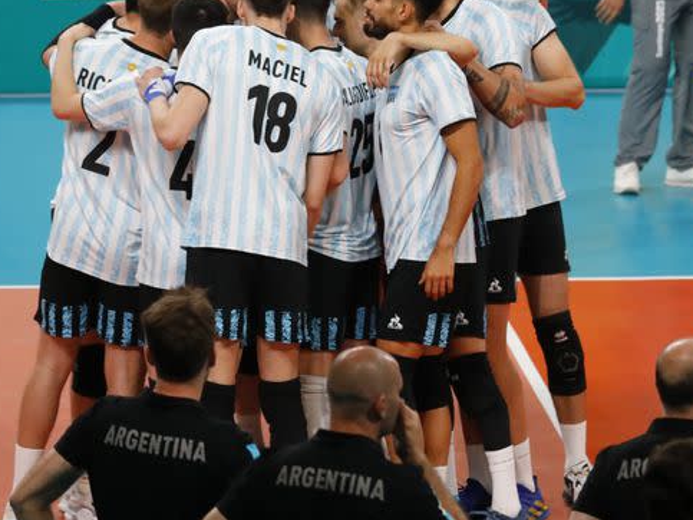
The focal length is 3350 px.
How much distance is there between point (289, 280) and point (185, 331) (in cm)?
322

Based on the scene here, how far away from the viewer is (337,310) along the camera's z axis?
39.0 feet

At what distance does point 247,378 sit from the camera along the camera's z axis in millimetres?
12812

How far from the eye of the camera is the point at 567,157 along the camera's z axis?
28339 mm

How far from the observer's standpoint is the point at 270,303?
37.0ft

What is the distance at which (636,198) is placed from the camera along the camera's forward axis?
24999 millimetres

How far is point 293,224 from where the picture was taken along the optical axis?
36.7 feet

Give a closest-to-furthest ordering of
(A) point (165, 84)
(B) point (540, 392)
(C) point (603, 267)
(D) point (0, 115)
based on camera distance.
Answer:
(A) point (165, 84)
(B) point (540, 392)
(C) point (603, 267)
(D) point (0, 115)

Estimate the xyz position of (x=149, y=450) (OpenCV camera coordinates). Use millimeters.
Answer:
(-466, 450, 7936)

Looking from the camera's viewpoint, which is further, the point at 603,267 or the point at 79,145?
the point at 603,267

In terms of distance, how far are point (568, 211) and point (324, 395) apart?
12.1 meters

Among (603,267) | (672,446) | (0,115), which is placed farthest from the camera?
(0,115)

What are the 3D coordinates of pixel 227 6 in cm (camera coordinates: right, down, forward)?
(-46, -98, 1290)

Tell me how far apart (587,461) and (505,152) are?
1.31 m

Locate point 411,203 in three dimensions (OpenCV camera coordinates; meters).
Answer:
(0.22, -0.19, 11.35)

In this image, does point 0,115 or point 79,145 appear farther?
point 0,115

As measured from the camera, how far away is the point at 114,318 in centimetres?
1191

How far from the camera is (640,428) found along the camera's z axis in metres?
14.3

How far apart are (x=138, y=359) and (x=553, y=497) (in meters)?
1.86

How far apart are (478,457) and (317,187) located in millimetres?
1573

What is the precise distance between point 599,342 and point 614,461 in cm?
877

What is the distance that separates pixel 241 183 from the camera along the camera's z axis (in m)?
11.1

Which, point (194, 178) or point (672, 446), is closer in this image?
point (672, 446)
